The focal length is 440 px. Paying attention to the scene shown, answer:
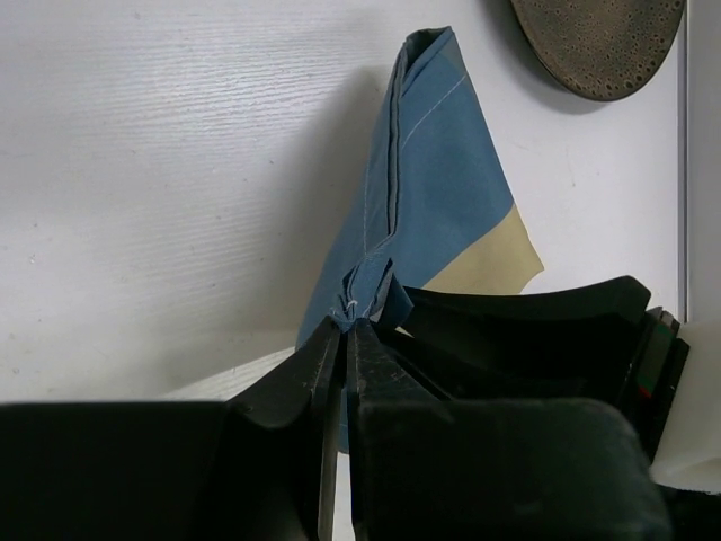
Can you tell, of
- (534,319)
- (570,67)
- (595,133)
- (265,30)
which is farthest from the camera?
(595,133)

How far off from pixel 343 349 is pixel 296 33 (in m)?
0.238

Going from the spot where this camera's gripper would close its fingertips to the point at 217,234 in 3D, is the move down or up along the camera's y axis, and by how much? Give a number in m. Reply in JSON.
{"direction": "up", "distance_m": 0.042}

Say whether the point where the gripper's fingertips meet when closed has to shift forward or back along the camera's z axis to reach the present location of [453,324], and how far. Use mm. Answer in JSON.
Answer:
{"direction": "forward", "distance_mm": 52}

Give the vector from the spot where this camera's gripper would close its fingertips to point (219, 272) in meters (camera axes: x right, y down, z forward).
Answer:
(-0.085, -0.019, 0.129)

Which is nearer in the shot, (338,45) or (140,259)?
(140,259)

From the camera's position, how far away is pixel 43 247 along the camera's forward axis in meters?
0.233

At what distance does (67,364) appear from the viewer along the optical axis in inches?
9.72

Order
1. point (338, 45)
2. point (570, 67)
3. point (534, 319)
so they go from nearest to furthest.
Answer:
point (534, 319), point (338, 45), point (570, 67)

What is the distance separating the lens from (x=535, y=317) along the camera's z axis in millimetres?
174

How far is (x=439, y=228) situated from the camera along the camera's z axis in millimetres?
305

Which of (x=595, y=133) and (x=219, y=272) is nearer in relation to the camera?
(x=219, y=272)

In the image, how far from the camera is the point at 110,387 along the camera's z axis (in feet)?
0.849

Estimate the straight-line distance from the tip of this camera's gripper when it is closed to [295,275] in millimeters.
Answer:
159

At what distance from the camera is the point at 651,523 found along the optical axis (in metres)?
0.029

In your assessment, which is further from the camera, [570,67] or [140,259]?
[570,67]

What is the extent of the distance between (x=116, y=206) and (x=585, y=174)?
401 mm

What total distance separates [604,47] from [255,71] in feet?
1.057

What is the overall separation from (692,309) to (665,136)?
0.745 feet

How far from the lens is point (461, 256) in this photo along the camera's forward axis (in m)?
0.325

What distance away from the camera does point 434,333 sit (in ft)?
0.698

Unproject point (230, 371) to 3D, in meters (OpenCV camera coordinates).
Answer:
(-0.088, 0.062, 0.291)

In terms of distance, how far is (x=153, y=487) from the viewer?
30 mm

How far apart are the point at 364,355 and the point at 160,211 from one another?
201mm

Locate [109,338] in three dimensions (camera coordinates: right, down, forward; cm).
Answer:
(-14.8, 3.6, 25.5)

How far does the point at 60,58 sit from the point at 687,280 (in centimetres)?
65.0

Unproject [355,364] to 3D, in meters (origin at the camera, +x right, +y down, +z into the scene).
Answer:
(-0.002, 0.020, 0.099)
